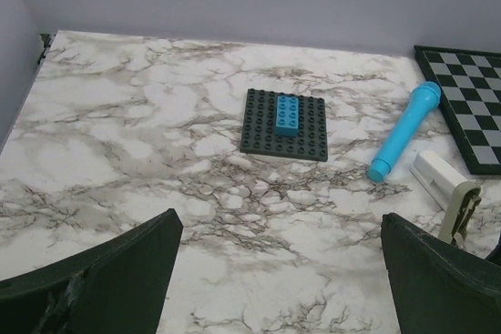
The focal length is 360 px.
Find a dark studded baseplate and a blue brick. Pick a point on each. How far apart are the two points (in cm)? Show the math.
Dark studded baseplate: pixel (260, 139), depth ≈ 52.0 cm
Blue brick: pixel (288, 104), depth ≈ 54.1 cm
Difference in the image plane ≈ 6.9 cm
Depth difference = 54.1 - 52.0 = 2.1 cm
Straight-line distance = √(difference in the image plane² + depth difference²) = √(6.9² + 2.1²) = 7.2 cm
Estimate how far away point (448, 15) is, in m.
0.672
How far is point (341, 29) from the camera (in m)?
0.673
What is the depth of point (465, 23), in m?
0.691
